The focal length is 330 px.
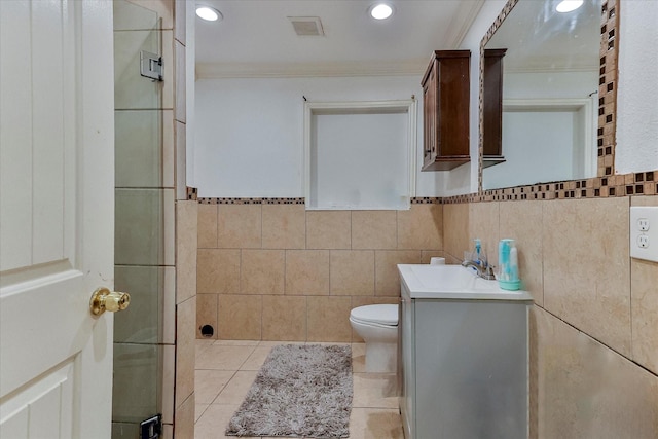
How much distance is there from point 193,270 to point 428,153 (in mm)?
1705

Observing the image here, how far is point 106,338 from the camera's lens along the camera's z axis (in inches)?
32.2

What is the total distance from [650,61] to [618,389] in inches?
31.0

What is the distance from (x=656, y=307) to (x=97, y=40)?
1381mm

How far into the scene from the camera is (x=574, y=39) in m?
1.08

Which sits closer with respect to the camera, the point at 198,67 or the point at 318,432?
the point at 318,432

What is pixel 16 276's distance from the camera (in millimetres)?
589

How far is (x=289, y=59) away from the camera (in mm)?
2807

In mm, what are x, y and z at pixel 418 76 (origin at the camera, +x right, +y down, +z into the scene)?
(772, -1226, 2855)

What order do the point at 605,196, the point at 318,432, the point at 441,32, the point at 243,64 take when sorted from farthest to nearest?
1. the point at 243,64
2. the point at 441,32
3. the point at 318,432
4. the point at 605,196

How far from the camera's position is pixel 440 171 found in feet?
8.95

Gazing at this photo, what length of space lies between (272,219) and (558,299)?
227 cm

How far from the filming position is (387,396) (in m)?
2.09

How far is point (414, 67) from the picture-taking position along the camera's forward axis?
2826 millimetres

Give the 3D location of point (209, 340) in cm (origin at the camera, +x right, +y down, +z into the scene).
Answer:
(-108, 109, 299)

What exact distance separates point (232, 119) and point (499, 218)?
2.36 metres

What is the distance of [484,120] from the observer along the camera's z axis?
1.83 meters

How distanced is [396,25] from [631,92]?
1808mm

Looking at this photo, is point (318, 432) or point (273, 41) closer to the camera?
point (318, 432)

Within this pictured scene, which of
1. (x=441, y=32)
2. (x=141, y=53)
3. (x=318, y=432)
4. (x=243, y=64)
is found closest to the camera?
(x=141, y=53)

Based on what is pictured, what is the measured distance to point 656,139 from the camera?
0.74m

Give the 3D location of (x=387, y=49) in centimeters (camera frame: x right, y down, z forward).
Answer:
(46, -134, 262)

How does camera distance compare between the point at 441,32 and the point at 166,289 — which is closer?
the point at 166,289
